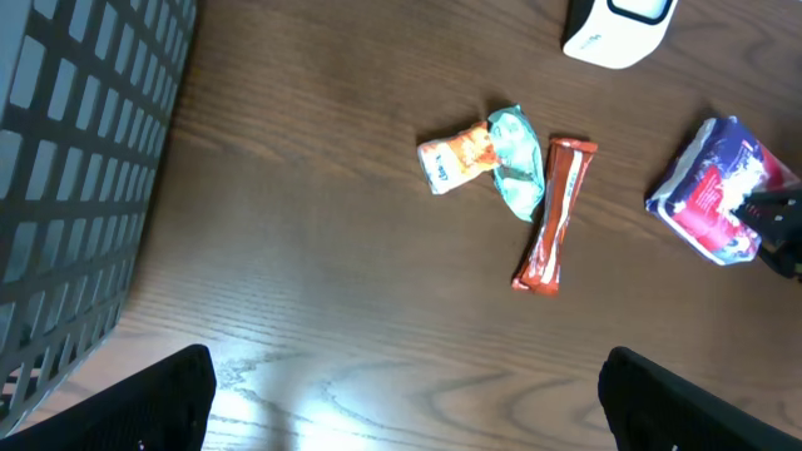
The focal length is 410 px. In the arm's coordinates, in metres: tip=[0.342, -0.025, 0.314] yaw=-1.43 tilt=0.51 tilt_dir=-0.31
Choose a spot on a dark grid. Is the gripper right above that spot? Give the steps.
Dark grid: pixel (75, 164)
Where the gripper would land: (324, 259)
Offset right in the picture ≈ -0.133 m
Offset up in the picture ≈ 0.062 m
Picture right, in the arm's axes = (cos(yaw), sin(yaw)) = (cos(-1.43), sin(-1.43)) = (0.140, -0.990)
Picture up, in the arm's axes = (-sin(yaw), cos(yaw)) = (0.990, 0.140)
Move = offset right * picture right + offset up * picture up = -0.133 * (0.140, -0.990) + 0.062 * (0.990, 0.140) = (0.043, 0.140) m
Target = tip + move = (0.342, -0.025) + (0.043, 0.140) = (0.385, 0.115) m
Length of the move = sqrt(0.043^2 + 0.140^2) = 0.146 m
Lined up (within 0.02 m)? 0.146 >= 0.02, so no
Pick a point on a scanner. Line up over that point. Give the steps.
Scanner: pixel (617, 29)
Where the gripper would land: (324, 259)
Offset right in the picture ≈ 0.282 m
Offset up in the picture ≈ 0.235 m
Picture right, in the arm's axes = (cos(yaw), sin(yaw)) = (cos(-1.43), sin(-1.43)) = (0.140, -0.990)
Picture up, in the arm's axes = (-sin(yaw), cos(yaw)) = (0.990, 0.140)
Move = offset right * picture right + offset up * picture up = 0.282 * (0.140, -0.990) + 0.235 * (0.990, 0.140) = (0.272, -0.246) m
Target = tip + move = (0.342, -0.025) + (0.272, -0.246) = (0.614, -0.271) m
Length of the move = sqrt(0.272^2 + (-0.246)^2) = 0.367 m
Lined up to begin with (within 0.02 m)? 0.367 >= 0.02, so no
